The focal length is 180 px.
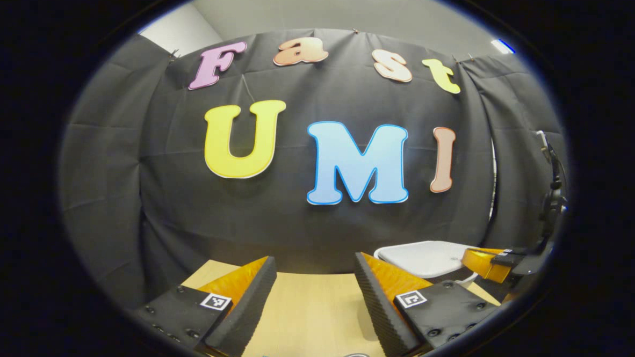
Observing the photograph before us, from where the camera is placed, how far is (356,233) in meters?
0.571

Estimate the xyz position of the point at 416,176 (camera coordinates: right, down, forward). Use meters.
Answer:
(0.340, -0.010, 0.521)

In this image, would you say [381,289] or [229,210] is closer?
[381,289]

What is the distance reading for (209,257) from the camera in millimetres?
591

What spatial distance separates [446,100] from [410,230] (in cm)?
61.4

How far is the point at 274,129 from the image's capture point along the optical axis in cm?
55.3

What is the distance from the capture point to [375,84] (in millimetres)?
550

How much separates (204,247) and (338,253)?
58.6 centimetres

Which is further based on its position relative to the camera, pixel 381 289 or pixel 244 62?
pixel 244 62

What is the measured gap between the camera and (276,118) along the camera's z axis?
55.3 centimetres

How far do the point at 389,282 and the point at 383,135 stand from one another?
21.69 inches

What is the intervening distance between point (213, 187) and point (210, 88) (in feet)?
1.606

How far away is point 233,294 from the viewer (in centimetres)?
6.8

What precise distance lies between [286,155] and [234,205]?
0.924 feet

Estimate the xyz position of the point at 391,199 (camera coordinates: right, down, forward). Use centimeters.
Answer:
(25.1, 8.1, 53.7)

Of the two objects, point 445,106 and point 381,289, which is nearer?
point 381,289

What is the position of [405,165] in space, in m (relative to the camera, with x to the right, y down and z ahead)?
(0.298, -0.052, 0.528)

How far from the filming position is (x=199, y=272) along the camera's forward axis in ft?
1.679

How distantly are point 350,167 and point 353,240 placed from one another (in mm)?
297

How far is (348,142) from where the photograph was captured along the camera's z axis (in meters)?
0.553

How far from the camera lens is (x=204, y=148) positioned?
55.4 cm
